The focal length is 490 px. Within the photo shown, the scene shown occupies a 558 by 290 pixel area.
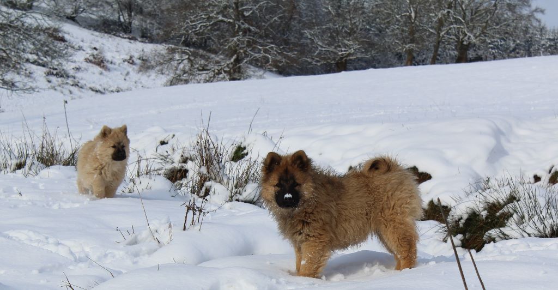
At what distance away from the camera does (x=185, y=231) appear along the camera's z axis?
16.9 ft

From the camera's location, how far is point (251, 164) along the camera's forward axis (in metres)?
8.61

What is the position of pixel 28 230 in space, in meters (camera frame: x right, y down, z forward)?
(-2.53, 0.86, 4.92)

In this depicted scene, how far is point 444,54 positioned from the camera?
45656 millimetres

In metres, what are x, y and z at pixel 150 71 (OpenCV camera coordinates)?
(-9.35, -5.36, 35.41)

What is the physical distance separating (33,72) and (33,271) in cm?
2932

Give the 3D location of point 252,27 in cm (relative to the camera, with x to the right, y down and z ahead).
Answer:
(-200, -873, 3628)

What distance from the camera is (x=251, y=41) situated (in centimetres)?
3619

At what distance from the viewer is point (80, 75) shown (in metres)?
31.4

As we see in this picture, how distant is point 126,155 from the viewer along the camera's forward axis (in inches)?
302

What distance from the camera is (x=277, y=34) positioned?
39.2 meters

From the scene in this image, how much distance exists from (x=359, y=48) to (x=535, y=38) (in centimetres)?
1650

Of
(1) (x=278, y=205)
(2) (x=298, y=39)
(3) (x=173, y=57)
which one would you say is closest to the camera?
(1) (x=278, y=205)

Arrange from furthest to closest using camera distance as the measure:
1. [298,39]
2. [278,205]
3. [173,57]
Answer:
[298,39], [173,57], [278,205]

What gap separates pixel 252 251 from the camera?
5.27 m

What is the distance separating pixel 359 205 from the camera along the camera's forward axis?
14.6 ft

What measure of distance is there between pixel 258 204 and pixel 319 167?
10.4ft

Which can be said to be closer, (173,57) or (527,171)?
(527,171)

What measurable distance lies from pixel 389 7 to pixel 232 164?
35789 millimetres

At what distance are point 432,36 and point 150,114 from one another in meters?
30.9

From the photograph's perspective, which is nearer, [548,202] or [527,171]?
[548,202]

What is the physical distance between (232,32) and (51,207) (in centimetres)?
3198
